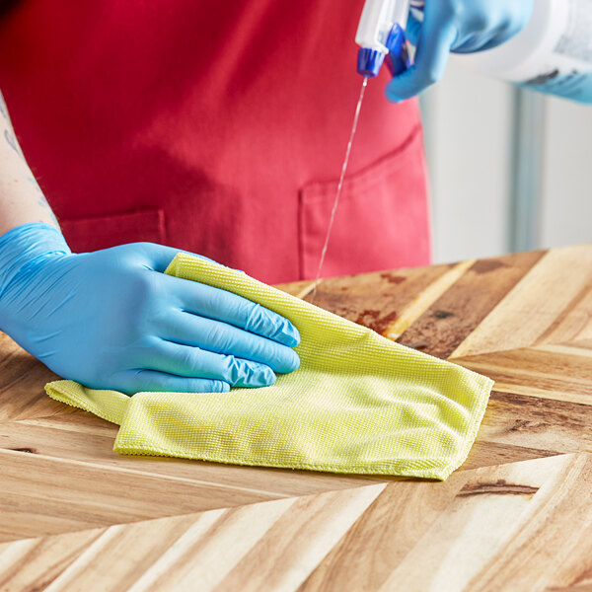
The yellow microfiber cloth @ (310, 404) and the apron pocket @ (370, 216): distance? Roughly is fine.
about 0.38 meters
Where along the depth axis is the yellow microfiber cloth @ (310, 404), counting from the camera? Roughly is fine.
about 0.71 meters
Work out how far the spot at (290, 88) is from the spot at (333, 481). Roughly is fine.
about 0.43 meters
